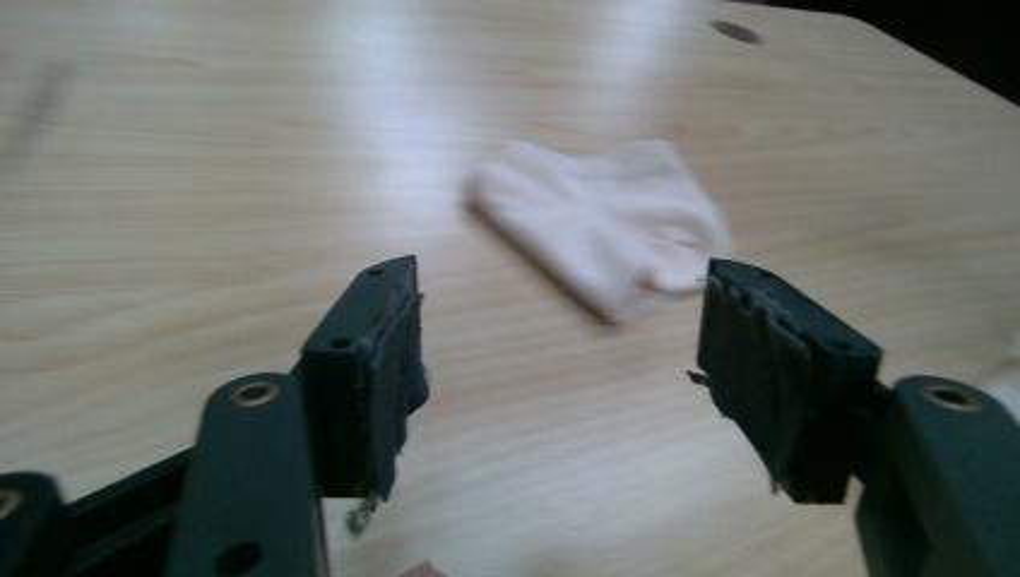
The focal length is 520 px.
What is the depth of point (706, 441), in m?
0.158
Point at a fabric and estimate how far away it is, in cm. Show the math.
Pixel: (609, 217)
Endpoints: (540, 147), (695, 290)
Size in the image = sqrt((695 - 540)**2 + (290 - 147)**2) = 211 px
True size ~ 8.8 cm
Depth = focal length * true size / size in the image = 520 * 8.8 / 211 = 21.7 cm
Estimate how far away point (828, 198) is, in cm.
28.3
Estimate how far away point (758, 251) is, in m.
0.234
